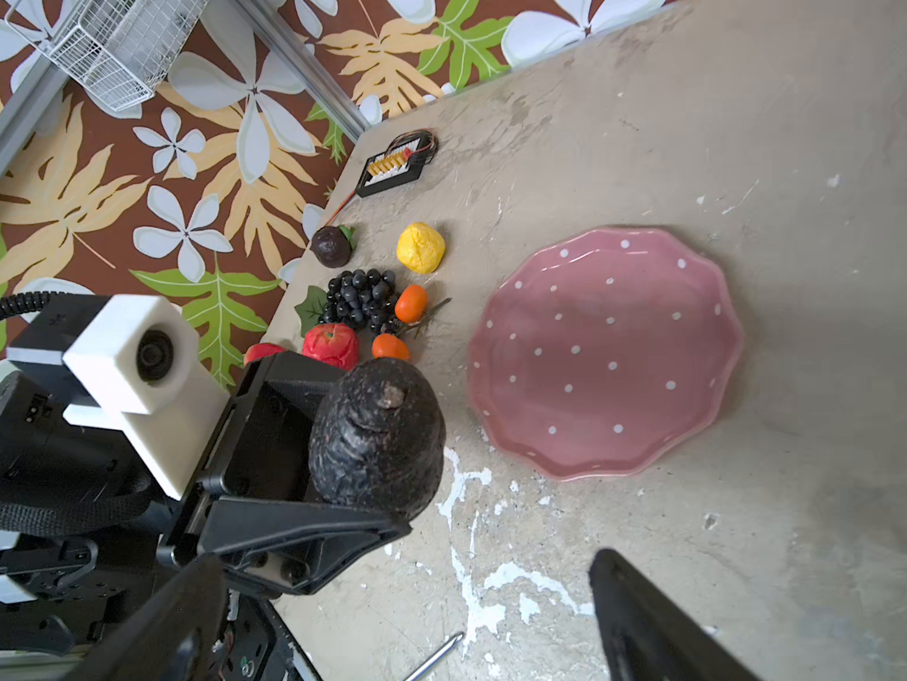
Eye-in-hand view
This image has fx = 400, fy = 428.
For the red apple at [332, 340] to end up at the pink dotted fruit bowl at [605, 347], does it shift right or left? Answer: right
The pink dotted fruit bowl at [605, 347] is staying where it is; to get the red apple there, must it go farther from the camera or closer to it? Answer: closer
